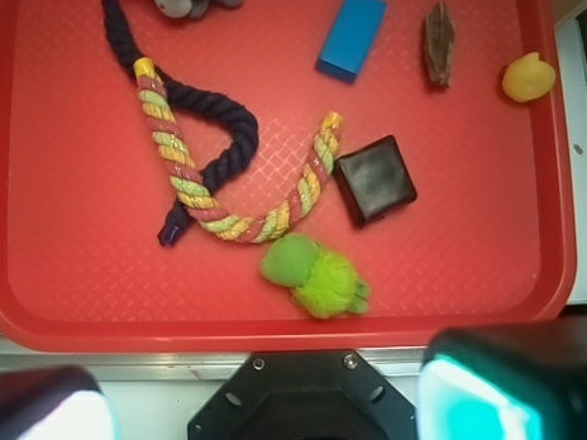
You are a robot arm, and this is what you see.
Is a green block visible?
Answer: no
What's the distance from my viewpoint to the red tray at (28, 302)? Answer in a sentence.
Answer: The camera is separated from the red tray at (28, 302) by 0.270 m.
